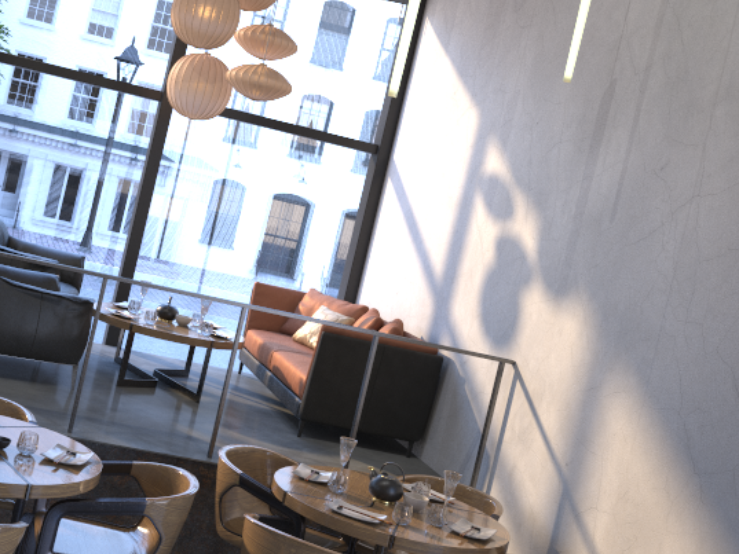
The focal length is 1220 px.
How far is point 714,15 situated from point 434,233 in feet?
10.6

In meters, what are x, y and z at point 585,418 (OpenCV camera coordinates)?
(1.06, 0.69, 6.17)

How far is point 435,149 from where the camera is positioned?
29.5 feet

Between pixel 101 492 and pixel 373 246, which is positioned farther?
pixel 373 246

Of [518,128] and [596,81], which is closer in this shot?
[596,81]

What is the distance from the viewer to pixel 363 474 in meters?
6.13

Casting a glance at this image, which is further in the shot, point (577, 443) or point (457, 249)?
point (457, 249)

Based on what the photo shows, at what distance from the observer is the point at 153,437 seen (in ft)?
22.1

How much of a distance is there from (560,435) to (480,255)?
1.73m

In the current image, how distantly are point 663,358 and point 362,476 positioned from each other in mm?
1554

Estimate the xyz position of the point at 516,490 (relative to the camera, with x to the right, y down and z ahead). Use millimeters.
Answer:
(780, 1136, 6708)

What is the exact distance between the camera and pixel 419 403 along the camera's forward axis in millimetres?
7902

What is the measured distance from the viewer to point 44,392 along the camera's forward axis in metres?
7.17

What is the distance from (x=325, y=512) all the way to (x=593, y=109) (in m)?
2.83

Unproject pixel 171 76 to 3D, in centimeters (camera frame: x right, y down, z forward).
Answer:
(-139, -141, 843)

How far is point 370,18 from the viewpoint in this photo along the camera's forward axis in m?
27.3

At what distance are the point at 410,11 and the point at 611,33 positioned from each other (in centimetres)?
221

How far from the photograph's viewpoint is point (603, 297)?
624 centimetres

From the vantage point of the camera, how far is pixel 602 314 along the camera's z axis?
20.4ft

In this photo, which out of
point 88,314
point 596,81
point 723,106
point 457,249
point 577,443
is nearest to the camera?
point 723,106

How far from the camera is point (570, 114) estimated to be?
23.0 ft

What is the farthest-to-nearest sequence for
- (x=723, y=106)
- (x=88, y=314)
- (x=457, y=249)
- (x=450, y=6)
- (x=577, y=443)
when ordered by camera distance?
(x=450, y=6) → (x=457, y=249) → (x=88, y=314) → (x=577, y=443) → (x=723, y=106)

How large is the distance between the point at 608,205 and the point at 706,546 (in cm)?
194
